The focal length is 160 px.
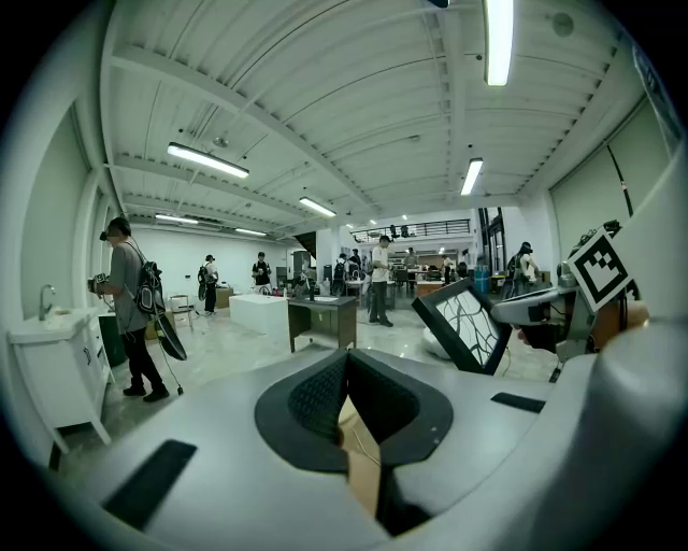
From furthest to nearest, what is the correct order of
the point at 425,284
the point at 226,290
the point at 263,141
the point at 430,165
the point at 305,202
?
the point at 226,290 → the point at 425,284 → the point at 305,202 → the point at 430,165 → the point at 263,141

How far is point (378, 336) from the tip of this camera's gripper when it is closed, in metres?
2.848

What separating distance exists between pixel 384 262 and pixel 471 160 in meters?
2.235

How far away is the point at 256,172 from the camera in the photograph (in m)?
2.469

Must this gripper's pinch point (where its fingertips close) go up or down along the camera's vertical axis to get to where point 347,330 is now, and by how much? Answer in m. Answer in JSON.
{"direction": "down", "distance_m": 0.649}

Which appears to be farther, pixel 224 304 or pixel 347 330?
pixel 224 304

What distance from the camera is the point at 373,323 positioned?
11.255 ft

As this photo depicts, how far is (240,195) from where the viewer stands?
2903 millimetres

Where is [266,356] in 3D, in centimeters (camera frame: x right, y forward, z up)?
(-108.4, 195.2, -112.7)

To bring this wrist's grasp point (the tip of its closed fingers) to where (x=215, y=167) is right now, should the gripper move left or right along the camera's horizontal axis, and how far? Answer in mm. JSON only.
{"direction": "left", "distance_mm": 1793}

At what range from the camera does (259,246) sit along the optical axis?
547.0 centimetres

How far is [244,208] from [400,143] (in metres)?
4.131

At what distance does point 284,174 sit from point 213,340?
127.65 inches

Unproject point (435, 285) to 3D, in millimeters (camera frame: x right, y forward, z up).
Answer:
(2258, 3760, -287)

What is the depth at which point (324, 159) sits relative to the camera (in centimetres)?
226.5

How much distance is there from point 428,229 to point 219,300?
26.629ft

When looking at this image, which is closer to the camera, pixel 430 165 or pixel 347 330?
pixel 347 330

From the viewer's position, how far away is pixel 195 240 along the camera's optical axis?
410.1 centimetres

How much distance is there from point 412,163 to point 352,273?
3457mm

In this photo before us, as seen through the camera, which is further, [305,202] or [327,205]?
[327,205]

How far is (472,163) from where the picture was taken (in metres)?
1.712

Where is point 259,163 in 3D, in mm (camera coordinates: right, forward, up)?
(-1437, 2224, 1863)

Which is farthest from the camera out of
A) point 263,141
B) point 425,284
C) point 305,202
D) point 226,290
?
point 226,290

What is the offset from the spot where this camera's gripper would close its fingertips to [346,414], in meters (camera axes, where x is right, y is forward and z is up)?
(-0.004, 0.414, -0.502)

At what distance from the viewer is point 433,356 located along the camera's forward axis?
73.76 inches

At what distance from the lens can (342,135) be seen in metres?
1.818

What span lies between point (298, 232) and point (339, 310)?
4.384 m
